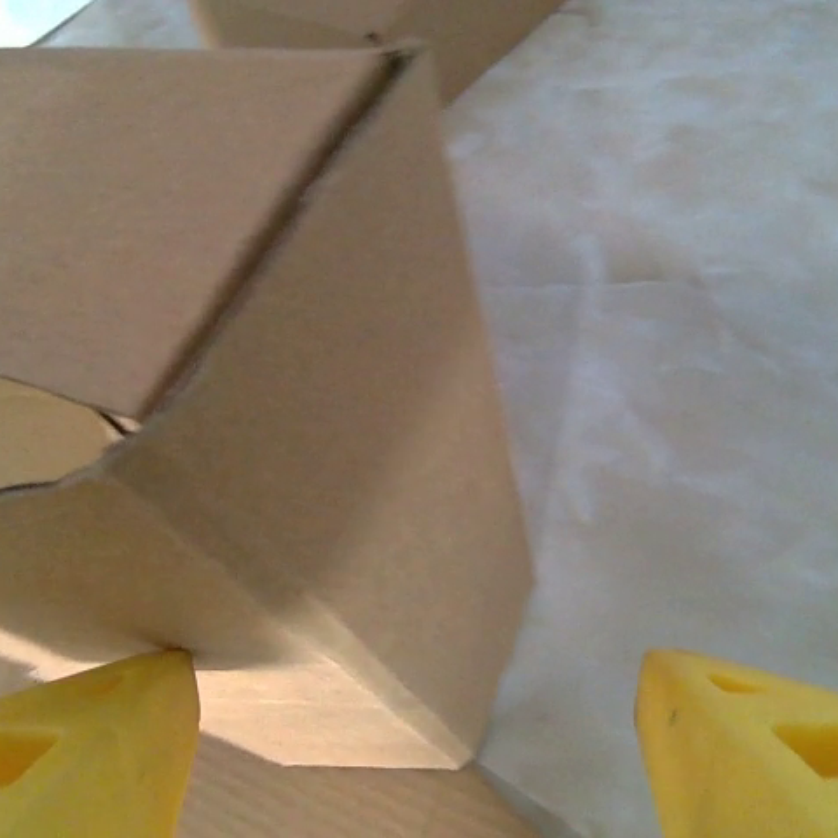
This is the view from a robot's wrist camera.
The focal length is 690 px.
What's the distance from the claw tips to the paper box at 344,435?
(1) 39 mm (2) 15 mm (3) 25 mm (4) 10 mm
(1)
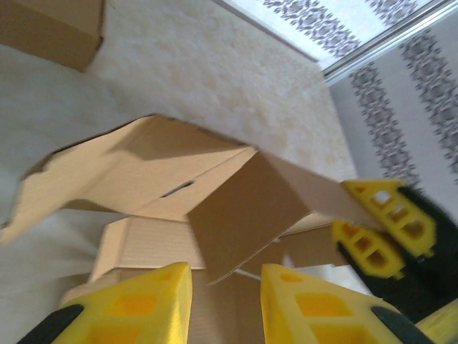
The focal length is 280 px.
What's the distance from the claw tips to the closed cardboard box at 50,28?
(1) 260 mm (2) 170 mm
(1)
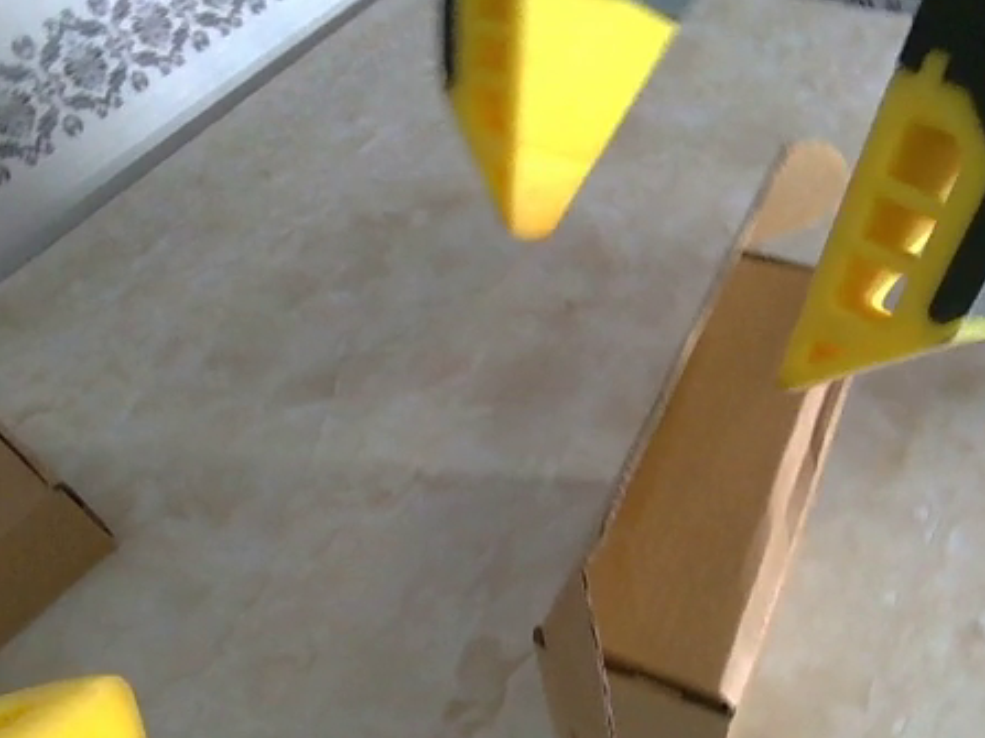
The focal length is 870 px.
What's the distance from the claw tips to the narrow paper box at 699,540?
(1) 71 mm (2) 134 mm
(2)
